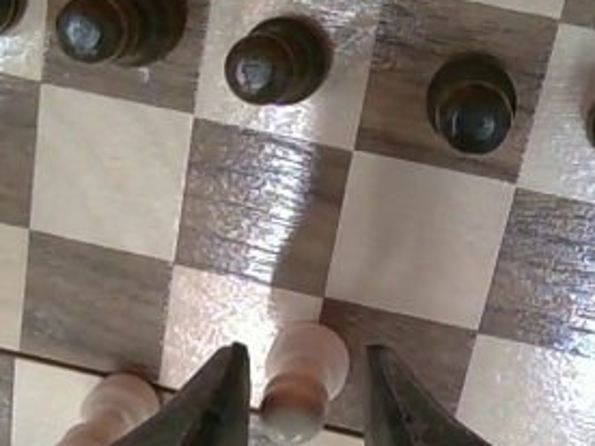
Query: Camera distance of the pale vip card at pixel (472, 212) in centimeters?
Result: not in frame
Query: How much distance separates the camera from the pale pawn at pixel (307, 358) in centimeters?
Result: 16.0
